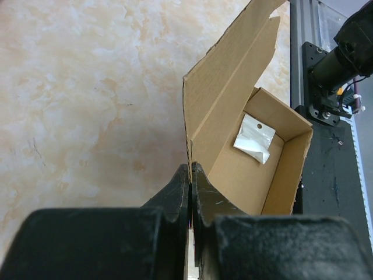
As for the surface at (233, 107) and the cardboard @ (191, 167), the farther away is the surface at (233, 107).
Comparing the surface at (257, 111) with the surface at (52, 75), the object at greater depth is the surface at (257, 111).
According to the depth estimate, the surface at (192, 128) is thirteen centimetres from the camera.
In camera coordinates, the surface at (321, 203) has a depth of thirty-two centimetres.
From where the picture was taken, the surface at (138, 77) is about thirty-one centimetres away.
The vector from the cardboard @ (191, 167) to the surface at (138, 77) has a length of twenty-one centimetres.
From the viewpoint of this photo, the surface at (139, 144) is twenty-seven centimetres away.
